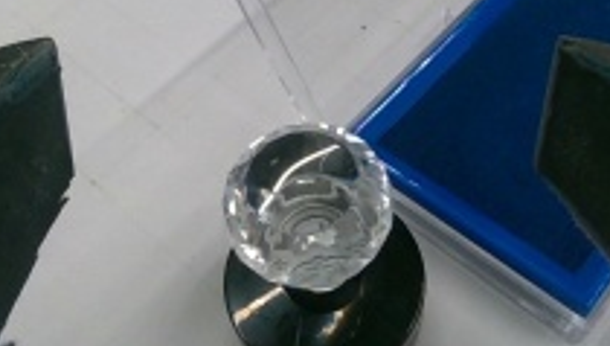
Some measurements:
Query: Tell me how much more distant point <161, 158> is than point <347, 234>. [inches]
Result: The gap is 3.6 inches.
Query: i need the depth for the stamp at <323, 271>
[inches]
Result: I'd estimate 5.1 inches.
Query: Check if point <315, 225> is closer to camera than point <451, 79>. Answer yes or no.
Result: yes
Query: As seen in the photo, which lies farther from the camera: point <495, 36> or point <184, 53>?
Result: I'd go with point <184, 53>.
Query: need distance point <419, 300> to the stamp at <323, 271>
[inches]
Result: About 1.7 inches, straight-line.
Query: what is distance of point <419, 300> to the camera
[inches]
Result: Looks like 6.4 inches.
